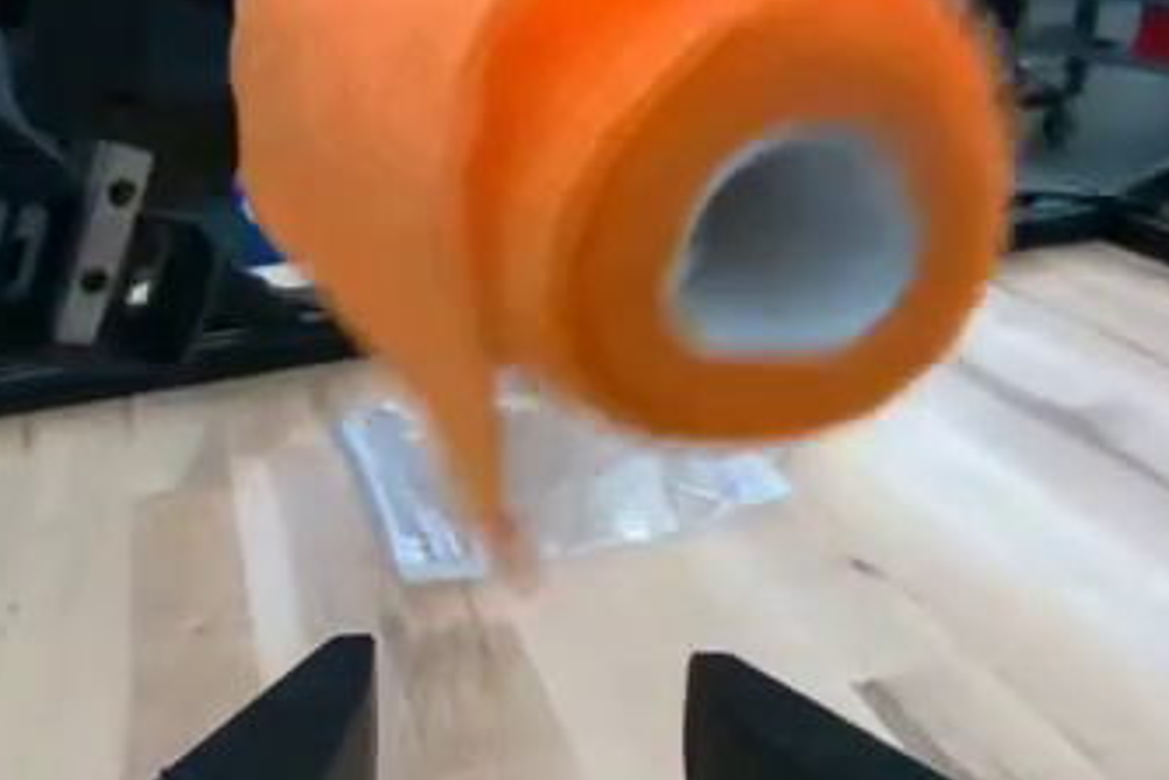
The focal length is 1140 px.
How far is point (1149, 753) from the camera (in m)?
0.313
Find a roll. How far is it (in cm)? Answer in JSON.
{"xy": [624, 117], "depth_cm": 7.3}
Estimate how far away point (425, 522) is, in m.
0.452
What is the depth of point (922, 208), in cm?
8.3
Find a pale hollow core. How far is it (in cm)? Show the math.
Location: (796, 264)
Edge pixels: (796, 131), (796, 355)
Size in pixels = 355 - 131 = 224 px
True size ~ 1.7 cm
Depth = focal length * true size / size in pixels = 1140 * 1.7 / 224 = 8.7 cm
